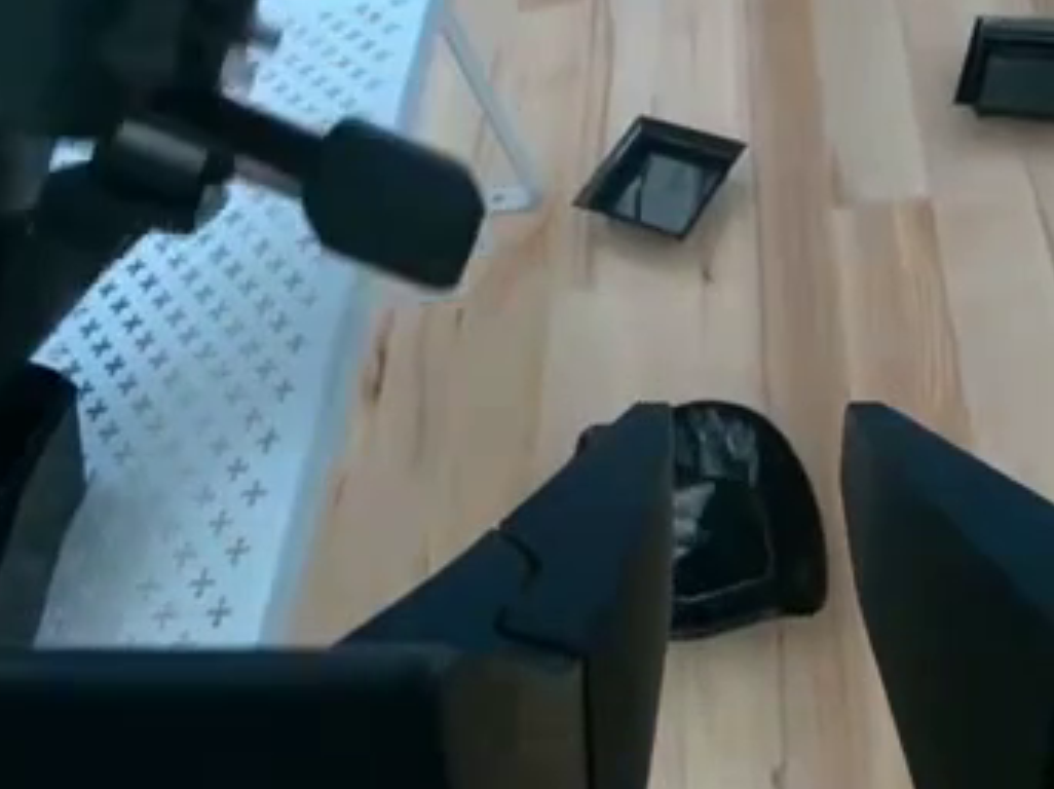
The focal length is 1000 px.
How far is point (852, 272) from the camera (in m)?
0.435
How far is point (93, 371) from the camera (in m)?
0.307
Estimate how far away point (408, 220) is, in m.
0.220
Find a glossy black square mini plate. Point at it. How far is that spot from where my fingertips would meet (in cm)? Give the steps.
Where the fingertips would meet: at (764, 456), depth ≈ 11.0 cm
Glossy black square mini plate: at (661, 174), depth ≈ 48.8 cm
Ahead = object depth - fingertip depth = 48.8 - 11.0 = 37.8 cm
Right of the fingertips ≈ -1.6 cm
Down from the fingertips ≈ -7.1 cm
Distance = √(ahead² + right² + down²) = √(37.8² + (-1.6)² + (-7.1)²) = 38.5 cm
